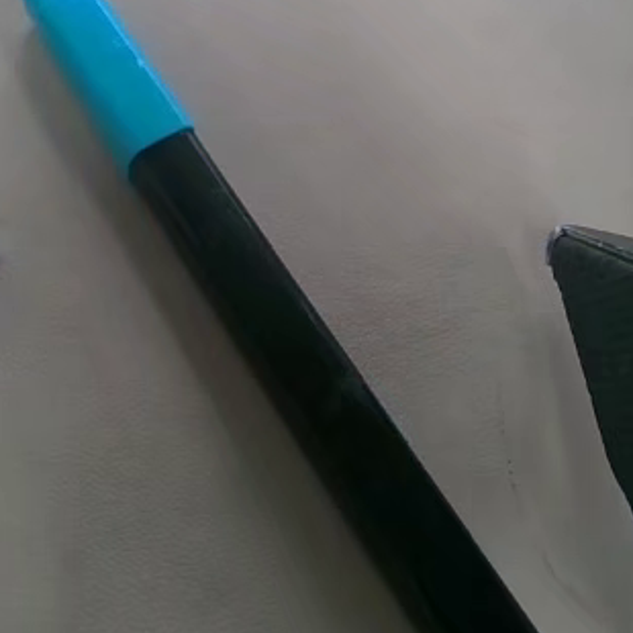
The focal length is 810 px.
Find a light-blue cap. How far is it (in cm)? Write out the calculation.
Pixel: (103, 60)
Edges: (67, 78), (131, 38)
Size in pixels = sqrt((131 - 67)^2 + (78 - 38)^2) = 75 px
Real size: about 1.0 cm
Distance = focal length * real size / size in pixels = 810 * 1.0 / 75 = 10.8 cm
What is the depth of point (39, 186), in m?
0.109
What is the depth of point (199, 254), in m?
0.098
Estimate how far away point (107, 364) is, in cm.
9.8
